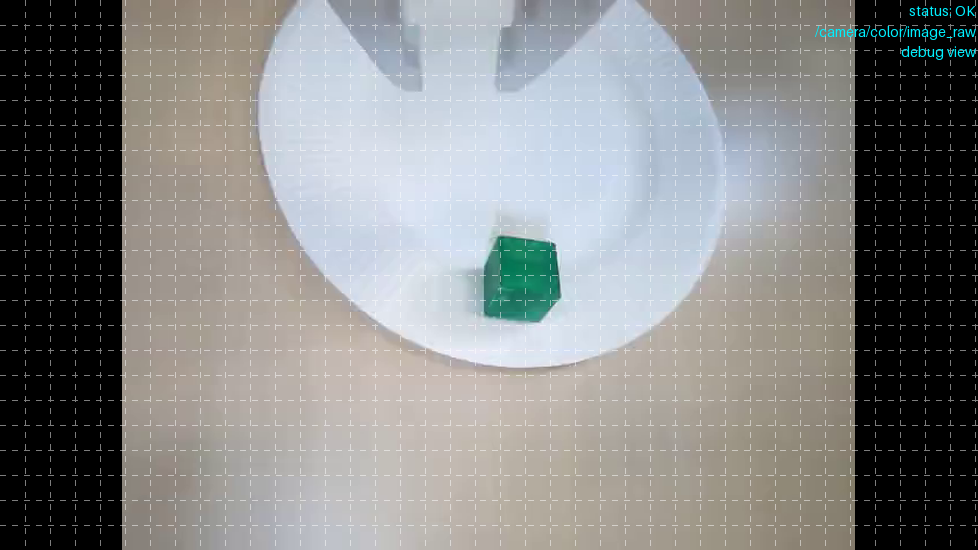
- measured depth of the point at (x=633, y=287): 6.2 inches.
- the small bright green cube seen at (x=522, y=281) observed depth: 5.0 inches.
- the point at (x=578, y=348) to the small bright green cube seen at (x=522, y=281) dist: 1.5 inches.
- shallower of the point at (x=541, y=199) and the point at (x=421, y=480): The point at (x=421, y=480).
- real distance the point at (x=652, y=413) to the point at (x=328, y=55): 7.4 inches.
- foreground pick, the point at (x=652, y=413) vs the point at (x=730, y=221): The point at (x=652, y=413).
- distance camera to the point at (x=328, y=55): 6.1 inches.
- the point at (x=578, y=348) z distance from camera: 5.7 inches.
